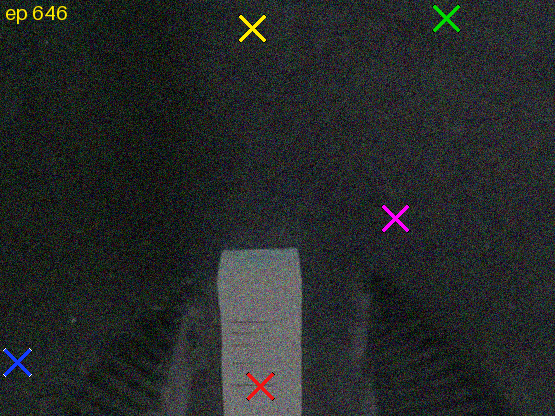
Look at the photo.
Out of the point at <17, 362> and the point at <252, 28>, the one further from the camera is the point at <17, 362>.
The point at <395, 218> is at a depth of 12.0 cm.
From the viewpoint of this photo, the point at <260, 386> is 12.1 cm away.
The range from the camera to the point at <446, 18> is 10.7 cm.
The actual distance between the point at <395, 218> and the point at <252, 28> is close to 4.7 cm.
